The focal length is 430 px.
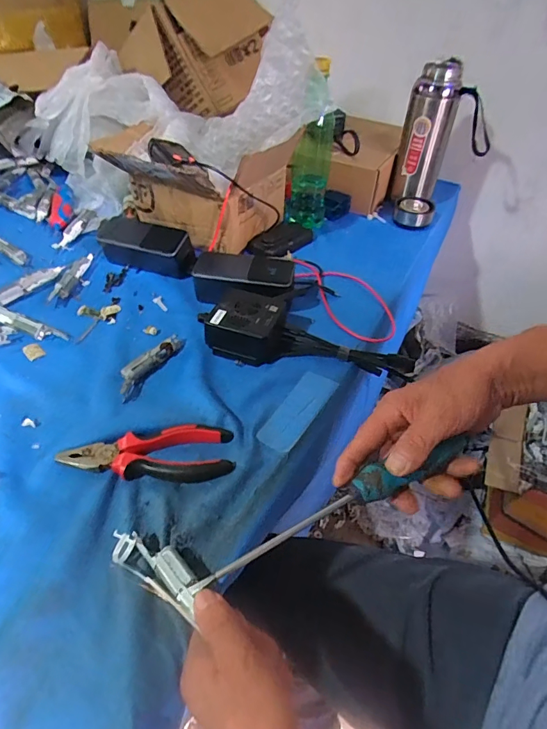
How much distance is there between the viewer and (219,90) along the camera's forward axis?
30.33 inches

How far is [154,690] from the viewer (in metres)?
0.29

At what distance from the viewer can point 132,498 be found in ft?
1.22

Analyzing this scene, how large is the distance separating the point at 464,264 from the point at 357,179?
0.38 m

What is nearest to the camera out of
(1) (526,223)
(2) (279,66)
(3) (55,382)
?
(3) (55,382)

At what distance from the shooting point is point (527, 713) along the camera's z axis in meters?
0.32

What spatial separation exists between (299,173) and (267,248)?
6.39 inches

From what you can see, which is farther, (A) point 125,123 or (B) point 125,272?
(A) point 125,123

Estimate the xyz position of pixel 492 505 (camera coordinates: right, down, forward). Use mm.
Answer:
(462, 296, 895)

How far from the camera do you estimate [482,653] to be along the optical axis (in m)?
0.39

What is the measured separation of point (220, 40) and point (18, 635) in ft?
3.38

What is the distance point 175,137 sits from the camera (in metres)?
0.70

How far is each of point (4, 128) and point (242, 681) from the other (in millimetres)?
908

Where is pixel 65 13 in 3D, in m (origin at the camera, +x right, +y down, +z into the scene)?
(-0.515, -0.870, 1.054)

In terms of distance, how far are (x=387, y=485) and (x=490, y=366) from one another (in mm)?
126

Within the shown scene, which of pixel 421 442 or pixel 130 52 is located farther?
pixel 130 52

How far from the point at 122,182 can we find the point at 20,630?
653mm

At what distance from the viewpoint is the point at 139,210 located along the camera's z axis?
68.1cm

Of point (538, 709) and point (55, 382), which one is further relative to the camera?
point (55, 382)

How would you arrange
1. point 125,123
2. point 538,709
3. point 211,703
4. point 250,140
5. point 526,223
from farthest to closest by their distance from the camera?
point 526,223
point 125,123
point 250,140
point 538,709
point 211,703

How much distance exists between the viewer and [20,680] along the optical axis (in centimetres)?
28.5

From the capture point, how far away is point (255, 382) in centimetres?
48.2

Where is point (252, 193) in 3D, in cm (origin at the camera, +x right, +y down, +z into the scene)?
(-3.1, -24.5, 60.9)
